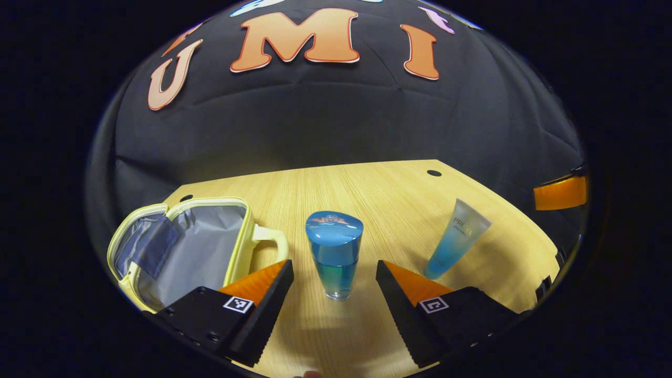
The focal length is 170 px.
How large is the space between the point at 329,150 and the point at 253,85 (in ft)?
1.134

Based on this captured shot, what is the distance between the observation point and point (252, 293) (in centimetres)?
7.9

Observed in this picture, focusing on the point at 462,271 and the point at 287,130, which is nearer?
the point at 462,271

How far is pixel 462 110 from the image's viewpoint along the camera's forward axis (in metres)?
0.463

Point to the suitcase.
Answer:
[184,249]

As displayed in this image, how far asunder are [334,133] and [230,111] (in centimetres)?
34.3

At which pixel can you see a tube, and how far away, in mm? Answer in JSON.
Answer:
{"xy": [455, 239], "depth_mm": 142}

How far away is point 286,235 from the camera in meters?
0.288

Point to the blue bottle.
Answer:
(334, 253)

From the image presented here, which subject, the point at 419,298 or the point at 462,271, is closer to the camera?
the point at 419,298

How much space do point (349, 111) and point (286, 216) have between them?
0.384 metres

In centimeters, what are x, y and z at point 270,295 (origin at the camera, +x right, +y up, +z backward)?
(-4.1, -7.3, -8.1)

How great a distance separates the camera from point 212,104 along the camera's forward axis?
1.113 ft

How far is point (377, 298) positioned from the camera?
17.5cm

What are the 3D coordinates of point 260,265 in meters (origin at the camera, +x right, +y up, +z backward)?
(-0.117, -0.128, -0.220)

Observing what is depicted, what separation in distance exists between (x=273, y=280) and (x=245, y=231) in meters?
0.135

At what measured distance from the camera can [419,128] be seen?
20.42 inches

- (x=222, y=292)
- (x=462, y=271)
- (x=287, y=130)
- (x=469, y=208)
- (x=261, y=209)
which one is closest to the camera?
(x=222, y=292)

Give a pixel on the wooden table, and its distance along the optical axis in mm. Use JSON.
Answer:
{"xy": [378, 194], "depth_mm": 401}

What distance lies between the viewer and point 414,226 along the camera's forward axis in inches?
11.52

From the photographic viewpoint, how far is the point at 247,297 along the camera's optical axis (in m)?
0.074
